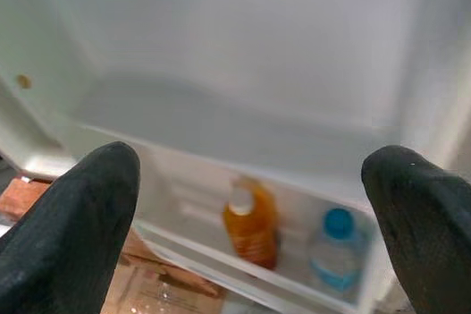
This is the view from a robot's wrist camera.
Dragging the blue-capped bottle seen at <334, 248> to the left in the image: away from the centre or toward the centre?
a: away from the centre b: toward the centre
Answer:
b
On a mirror-reversed display of this view, which side of the orange bottle seen at <248, 218> would the blue-capped bottle seen at <334, 248> show up on, left or right?
a: left b: right
Answer:
a
